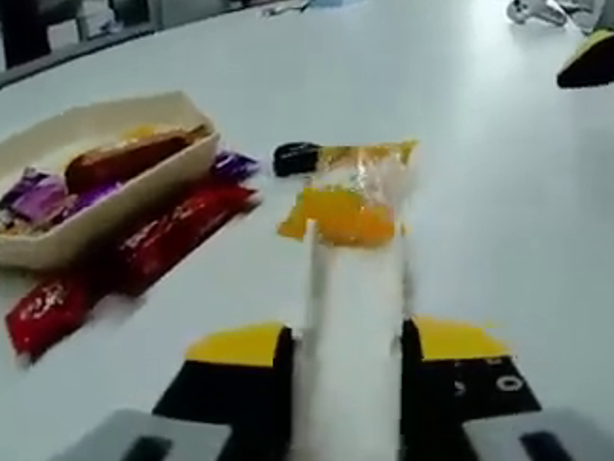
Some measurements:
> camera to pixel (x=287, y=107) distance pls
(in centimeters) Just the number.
33.6
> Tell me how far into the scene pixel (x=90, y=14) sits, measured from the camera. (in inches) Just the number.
76.6
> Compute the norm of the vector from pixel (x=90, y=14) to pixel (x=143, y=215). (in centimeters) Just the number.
252.5
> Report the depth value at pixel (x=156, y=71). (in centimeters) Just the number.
55.9
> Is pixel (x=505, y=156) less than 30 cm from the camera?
yep
